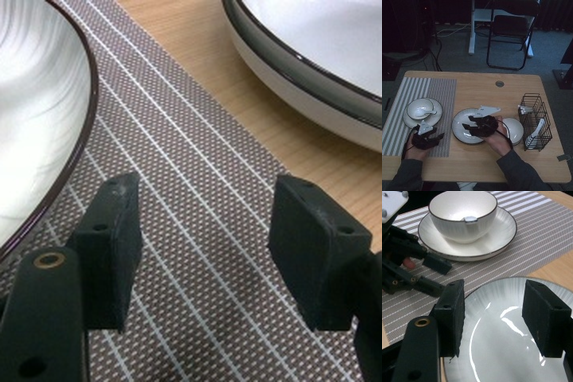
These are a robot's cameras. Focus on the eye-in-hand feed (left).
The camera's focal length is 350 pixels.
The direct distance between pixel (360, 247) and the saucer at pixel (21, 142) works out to 12 cm.
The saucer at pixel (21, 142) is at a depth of 13 cm.
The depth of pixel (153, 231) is 12 cm.
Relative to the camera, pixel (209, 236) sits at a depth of 12 cm.
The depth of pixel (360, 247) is 6 cm.
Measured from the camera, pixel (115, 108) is 15 cm away.
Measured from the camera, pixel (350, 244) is 6 cm away.
